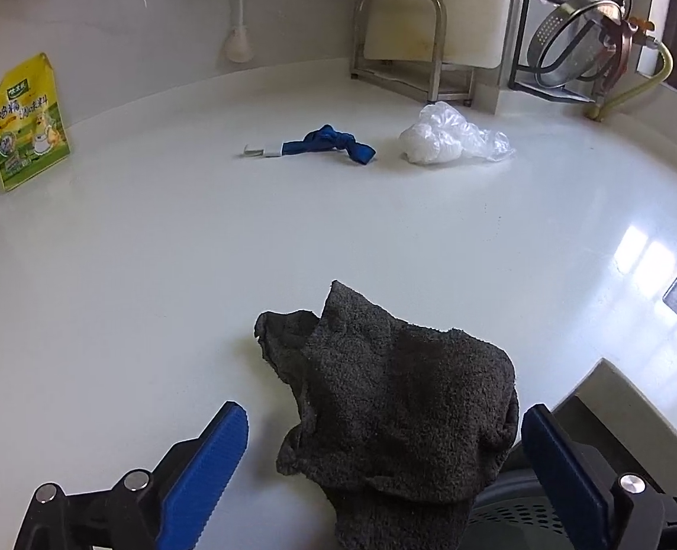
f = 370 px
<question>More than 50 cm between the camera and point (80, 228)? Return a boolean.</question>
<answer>false</answer>
